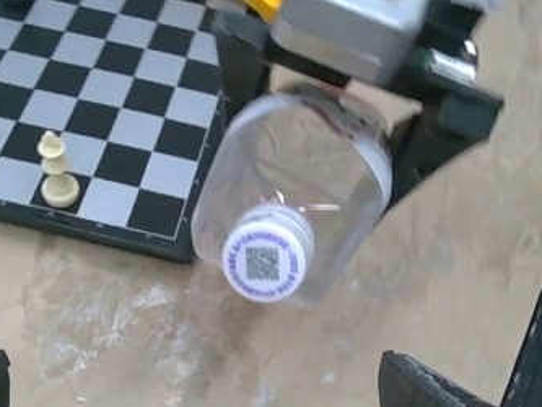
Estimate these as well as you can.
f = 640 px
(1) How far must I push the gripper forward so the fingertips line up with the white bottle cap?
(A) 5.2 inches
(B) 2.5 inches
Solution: B
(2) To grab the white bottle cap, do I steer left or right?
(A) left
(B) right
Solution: B
